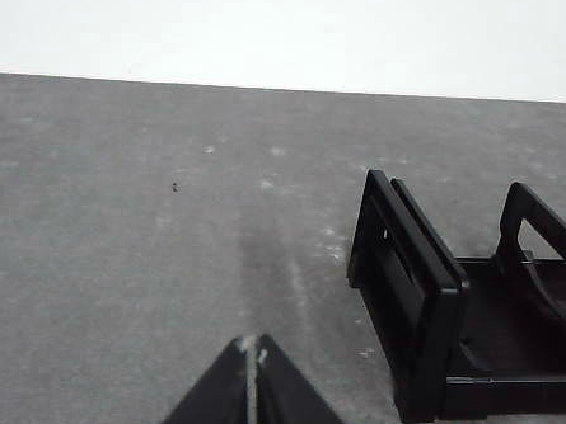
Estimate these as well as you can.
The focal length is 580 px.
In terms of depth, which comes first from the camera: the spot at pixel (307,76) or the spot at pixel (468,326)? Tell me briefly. Pretty sure it's the spot at pixel (468,326).
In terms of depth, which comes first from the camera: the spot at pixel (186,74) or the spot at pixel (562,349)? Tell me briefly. Pretty sure it's the spot at pixel (562,349).
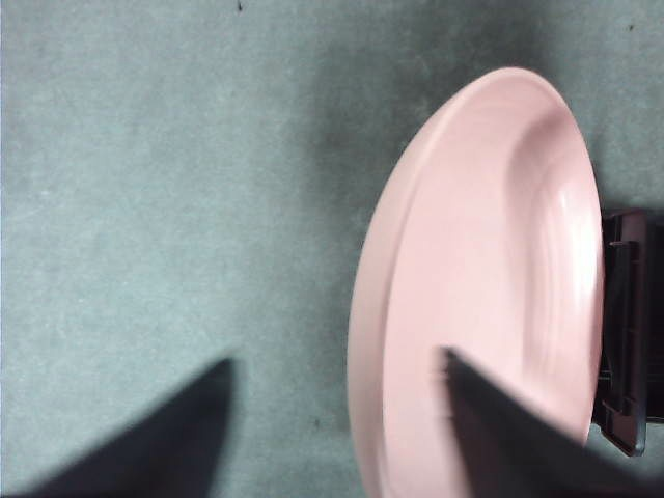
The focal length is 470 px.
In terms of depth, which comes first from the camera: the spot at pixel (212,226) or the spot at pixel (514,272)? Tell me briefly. Pretty sure it's the spot at pixel (514,272).
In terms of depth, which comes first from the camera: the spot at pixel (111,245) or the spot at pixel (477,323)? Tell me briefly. Pretty sure it's the spot at pixel (477,323).
